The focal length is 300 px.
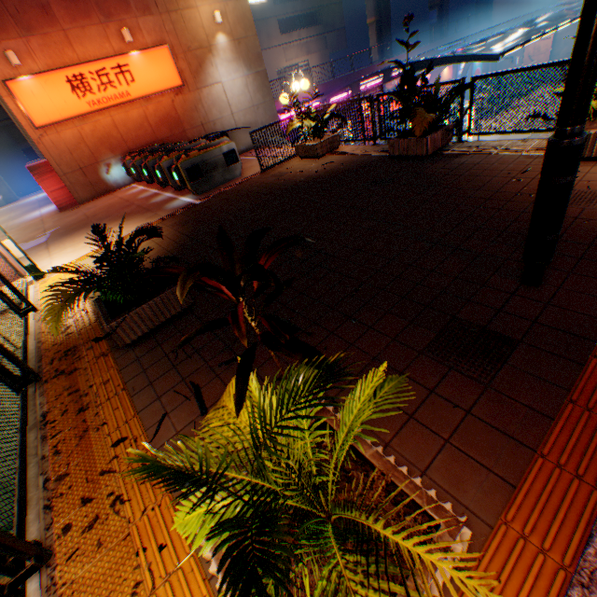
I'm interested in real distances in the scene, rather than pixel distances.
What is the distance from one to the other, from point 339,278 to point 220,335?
1.71m

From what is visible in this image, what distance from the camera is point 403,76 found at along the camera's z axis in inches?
243

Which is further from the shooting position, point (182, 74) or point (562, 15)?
point (562, 15)

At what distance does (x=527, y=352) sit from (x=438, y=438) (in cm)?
112

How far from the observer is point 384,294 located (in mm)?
3525

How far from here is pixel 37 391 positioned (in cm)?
377

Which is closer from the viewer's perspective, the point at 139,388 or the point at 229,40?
the point at 139,388

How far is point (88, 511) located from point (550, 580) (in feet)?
10.1

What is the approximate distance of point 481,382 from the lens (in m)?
2.38

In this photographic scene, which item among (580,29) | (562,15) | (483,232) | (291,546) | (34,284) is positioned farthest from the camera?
(562,15)

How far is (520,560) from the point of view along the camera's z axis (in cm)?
157

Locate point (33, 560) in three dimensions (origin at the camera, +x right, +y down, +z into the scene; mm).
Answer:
(-1839, 1813, 2068)

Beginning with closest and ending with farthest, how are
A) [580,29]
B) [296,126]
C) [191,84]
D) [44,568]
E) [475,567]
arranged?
[475,567]
[580,29]
[44,568]
[296,126]
[191,84]

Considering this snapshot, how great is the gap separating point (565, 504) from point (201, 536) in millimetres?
1980

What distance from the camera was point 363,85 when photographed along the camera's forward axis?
22.2 metres

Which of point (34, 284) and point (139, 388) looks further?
point (34, 284)

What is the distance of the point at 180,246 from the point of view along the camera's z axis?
6.45 meters

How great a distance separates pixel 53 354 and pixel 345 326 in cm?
422

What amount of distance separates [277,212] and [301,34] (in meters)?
51.3

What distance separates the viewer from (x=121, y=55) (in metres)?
12.9

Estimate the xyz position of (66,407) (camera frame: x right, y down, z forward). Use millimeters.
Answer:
(-2630, 1233, 3387)

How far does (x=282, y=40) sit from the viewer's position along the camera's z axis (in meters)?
41.5

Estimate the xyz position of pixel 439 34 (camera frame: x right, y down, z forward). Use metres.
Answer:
(21.22, -39.56, 44.81)
